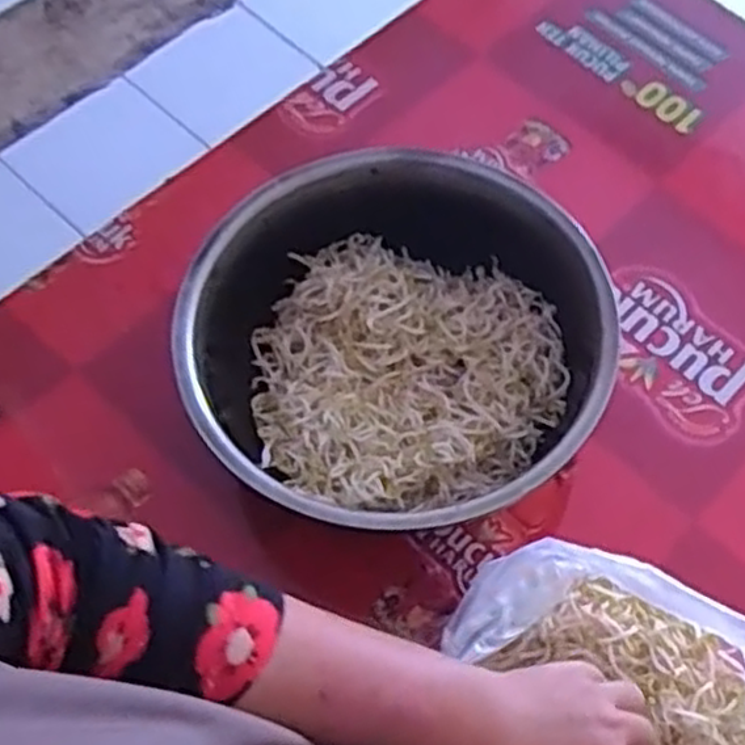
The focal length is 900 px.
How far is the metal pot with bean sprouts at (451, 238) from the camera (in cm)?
66.5
